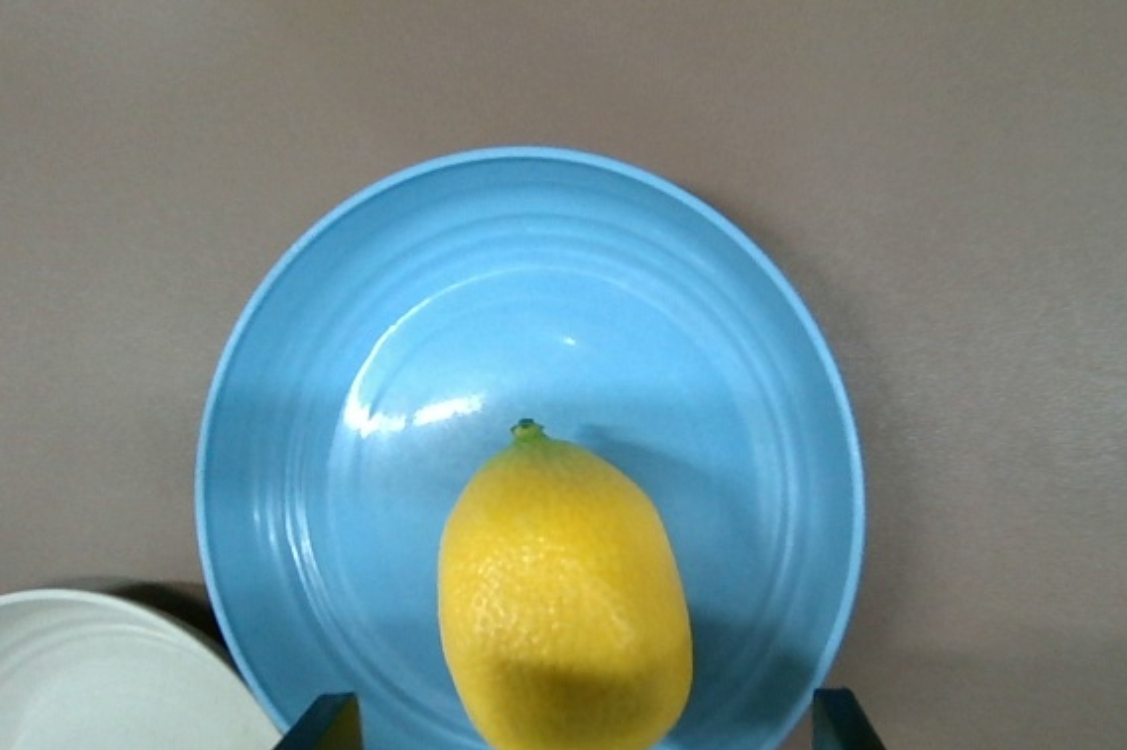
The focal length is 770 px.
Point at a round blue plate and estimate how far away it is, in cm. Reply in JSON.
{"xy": [300, 421], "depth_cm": 24.2}
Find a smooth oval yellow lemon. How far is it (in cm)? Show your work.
Location: (566, 612)
Edges: (440, 630), (681, 579)
Size in the image = sqrt((681 - 440)^2 + (630 - 579)^2) = 246 px
Real size ≈ 6.0 cm
Distance = focal length * real size / size in the image = 770 * 6.0 / 246 = 18.8 cm
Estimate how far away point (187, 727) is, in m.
0.259
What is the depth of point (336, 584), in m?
0.244
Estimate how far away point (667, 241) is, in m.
0.216
